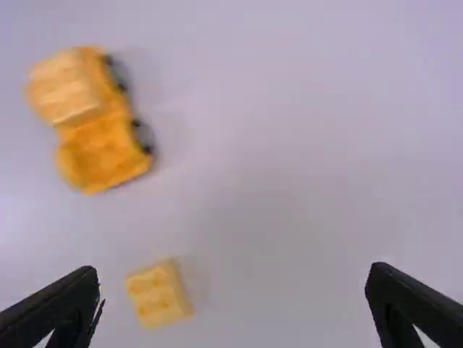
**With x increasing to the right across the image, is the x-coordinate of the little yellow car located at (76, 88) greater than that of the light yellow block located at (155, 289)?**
No.

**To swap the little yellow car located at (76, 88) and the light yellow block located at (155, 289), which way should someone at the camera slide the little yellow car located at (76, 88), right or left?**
Right.

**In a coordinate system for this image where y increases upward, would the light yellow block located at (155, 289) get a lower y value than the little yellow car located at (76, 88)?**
Yes.

